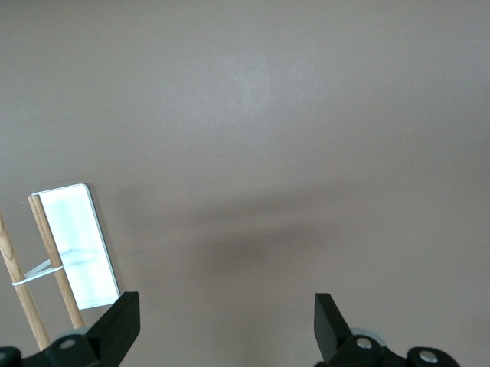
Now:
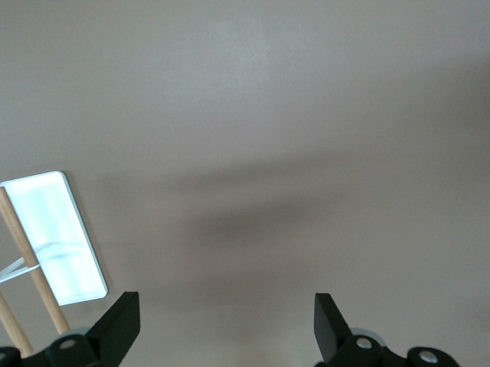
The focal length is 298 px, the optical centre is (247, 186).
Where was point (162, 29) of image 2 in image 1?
[179, 62]
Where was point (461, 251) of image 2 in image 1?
[453, 263]
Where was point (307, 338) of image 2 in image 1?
[308, 348]
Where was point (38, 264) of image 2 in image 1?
[62, 266]
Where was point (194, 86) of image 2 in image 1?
[205, 110]
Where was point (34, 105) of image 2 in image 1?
[67, 126]
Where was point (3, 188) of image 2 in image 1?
[38, 196]
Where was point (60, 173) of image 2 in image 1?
[84, 186]
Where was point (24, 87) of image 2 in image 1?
[59, 111]
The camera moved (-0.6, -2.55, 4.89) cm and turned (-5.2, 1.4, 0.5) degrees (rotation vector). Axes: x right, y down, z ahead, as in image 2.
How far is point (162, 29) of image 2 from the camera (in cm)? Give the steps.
In image 1: (179, 62)
Lens distortion: small
Corrected for the turn = (179, 62) rotated by (5.2, -1.4, -0.5) degrees = (167, 29)
Disparity in x = 167 - 162 = 5 px, too small to triangulate
Estimated depth ~ 42.8 cm
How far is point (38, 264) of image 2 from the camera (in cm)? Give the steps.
In image 1: (62, 266)
Lens distortion: small
Corrected for the turn = (62, 266) rotated by (5.2, -1.4, -0.5) degrees = (56, 240)
Disparity in y = 240 - 264 = -24 px
Pixels from centre = 240 - 186 = 54 px
Depth = (focal length * move down - pixels from centre * move ahead) / disparity = (298 * (-2.55) - 54 * 4.89) / (-24) = (-759.9 - 264.06) / (-24) = -1023.96 / (-24) = 42.7 cm
